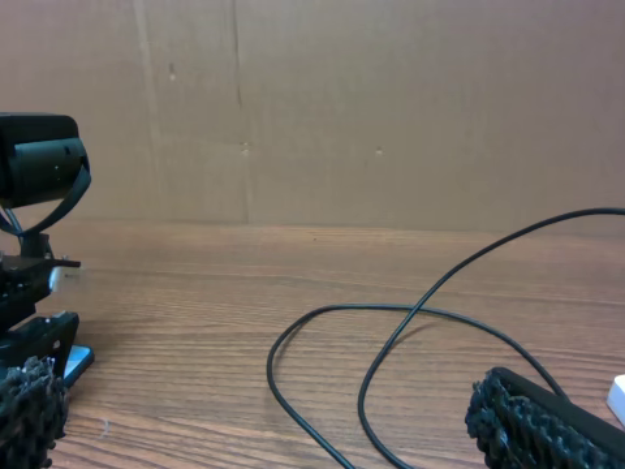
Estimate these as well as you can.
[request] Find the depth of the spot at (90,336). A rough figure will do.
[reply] 40 centimetres
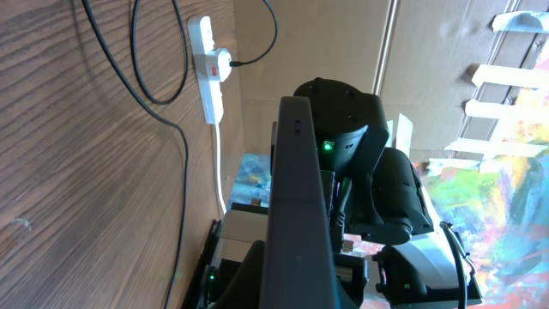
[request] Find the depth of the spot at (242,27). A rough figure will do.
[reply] 80 centimetres
